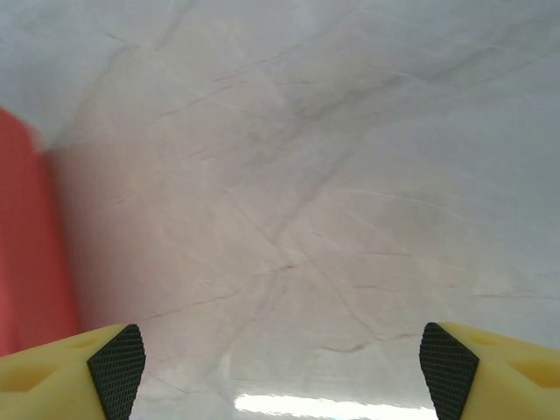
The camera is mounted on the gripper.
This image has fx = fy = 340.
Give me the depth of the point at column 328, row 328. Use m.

0.181 m

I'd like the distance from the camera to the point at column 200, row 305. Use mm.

209 mm

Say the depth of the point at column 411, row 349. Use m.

0.167 m

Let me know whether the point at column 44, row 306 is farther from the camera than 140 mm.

yep

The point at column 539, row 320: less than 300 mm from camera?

yep

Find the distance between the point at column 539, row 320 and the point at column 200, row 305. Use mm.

172 mm

